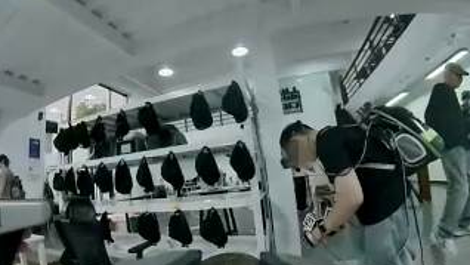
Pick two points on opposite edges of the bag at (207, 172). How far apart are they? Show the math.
True size ≈ 23.7 cm
Edge pixels: (199, 152), (213, 184)
Size in pixels = √((213 - 199)² + (184 - 152)²) = 35 px
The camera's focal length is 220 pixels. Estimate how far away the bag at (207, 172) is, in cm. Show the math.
Depth = focal length · true size / size in pixels = 220 · 23.7 / 35 = 149.0 cm
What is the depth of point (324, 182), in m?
3.812
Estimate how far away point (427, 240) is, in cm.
155.2
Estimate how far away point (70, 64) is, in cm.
258.5
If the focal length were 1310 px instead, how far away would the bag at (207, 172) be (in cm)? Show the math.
Depth = focal length · true size / size in pixels = 1310 · 23.7 / 35 = 887.1 cm
